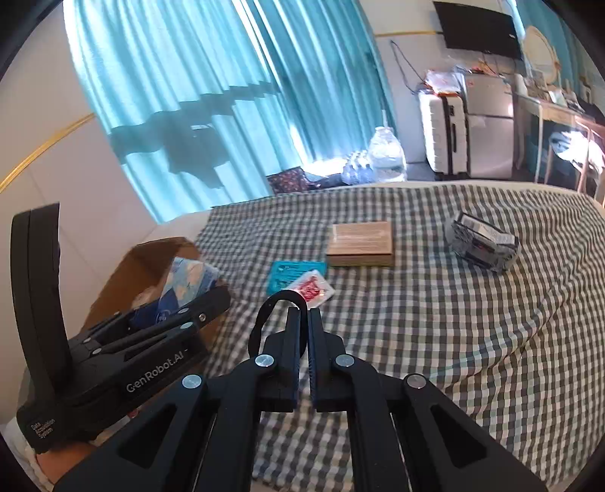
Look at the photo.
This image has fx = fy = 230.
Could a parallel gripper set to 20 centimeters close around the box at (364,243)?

Yes.

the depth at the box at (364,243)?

Around 35.7 centimeters.

